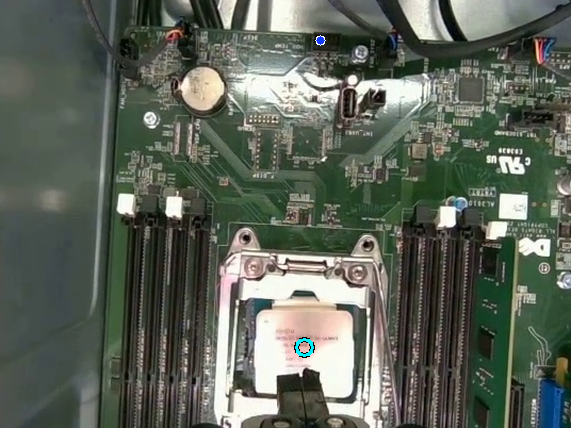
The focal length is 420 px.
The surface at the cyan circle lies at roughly 18.4 centimetres from the camera.
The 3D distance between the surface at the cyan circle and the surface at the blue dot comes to 13.8 centimetres.
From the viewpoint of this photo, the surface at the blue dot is 19.4 centimetres away.
